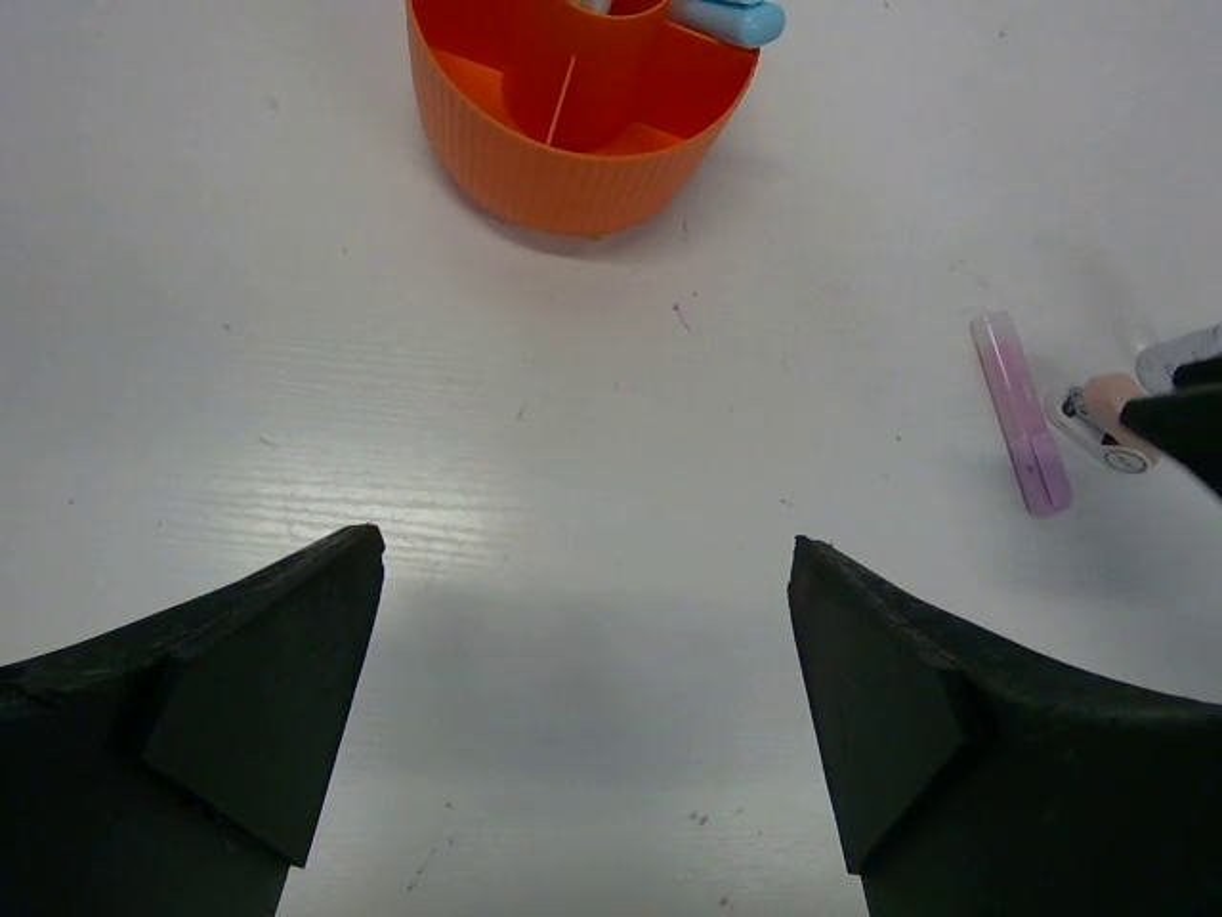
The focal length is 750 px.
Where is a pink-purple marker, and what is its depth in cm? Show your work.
Position in the image: (1041, 476)
Edges: (988, 316), (1054, 513)
Span in pixels = √((1054 − 988)² + (513 − 316)²) = 208 px
Physical span ≈ 11.9 cm
Depth = focal length × physical span ÷ span in pixels = 750 × 11.9 ÷ 208 = 42.9 cm
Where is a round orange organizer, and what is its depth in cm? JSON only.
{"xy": [575, 90], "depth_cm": 31.6}
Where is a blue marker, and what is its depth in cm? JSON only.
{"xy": [739, 27], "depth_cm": 29.8}
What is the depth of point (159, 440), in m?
0.33
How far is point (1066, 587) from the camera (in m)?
0.42
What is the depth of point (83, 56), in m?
0.35
